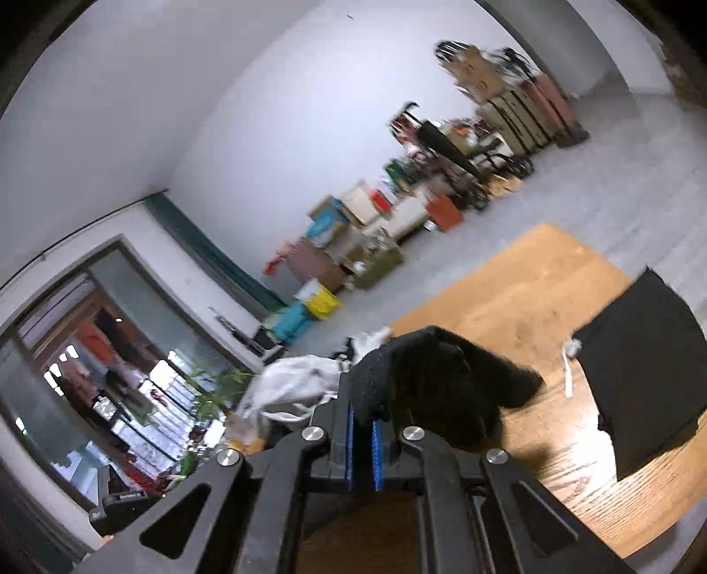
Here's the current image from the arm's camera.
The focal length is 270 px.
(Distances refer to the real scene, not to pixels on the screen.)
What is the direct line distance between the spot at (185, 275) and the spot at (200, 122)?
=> Roughly 1.83 m
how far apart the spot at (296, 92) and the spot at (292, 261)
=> Roughly 1.83 m
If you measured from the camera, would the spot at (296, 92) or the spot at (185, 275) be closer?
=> The spot at (296, 92)
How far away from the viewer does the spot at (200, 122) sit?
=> Roughly 2.14 m
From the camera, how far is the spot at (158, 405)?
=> Roughly 2.37 m
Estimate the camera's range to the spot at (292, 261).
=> Roughly 2.84 m
